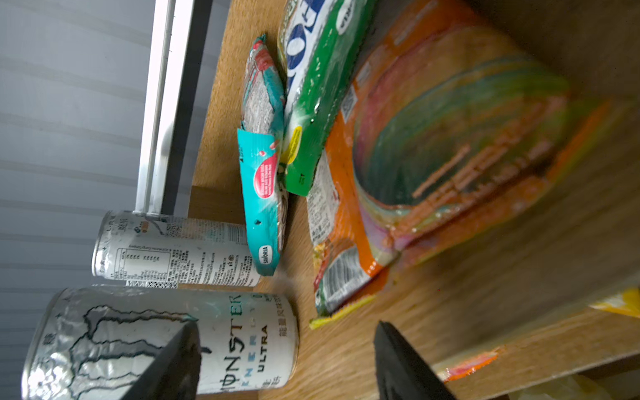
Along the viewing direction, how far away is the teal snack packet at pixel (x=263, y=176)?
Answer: As far as I can tell, the teal snack packet at pixel (x=263, y=176) is 15.8 cm from the camera.
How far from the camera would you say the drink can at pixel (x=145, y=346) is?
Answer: The z-distance from the camera to the drink can at pixel (x=145, y=346) is 15.1 cm.
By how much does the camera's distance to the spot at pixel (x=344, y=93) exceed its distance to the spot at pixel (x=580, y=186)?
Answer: How much farther the spot at pixel (x=344, y=93) is than the spot at pixel (x=580, y=186) from the camera: 4.7 cm.
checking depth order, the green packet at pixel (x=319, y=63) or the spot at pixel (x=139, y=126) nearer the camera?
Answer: Of the green packet at pixel (x=319, y=63) and the spot at pixel (x=139, y=126), the lower depth value goes to the green packet at pixel (x=319, y=63).
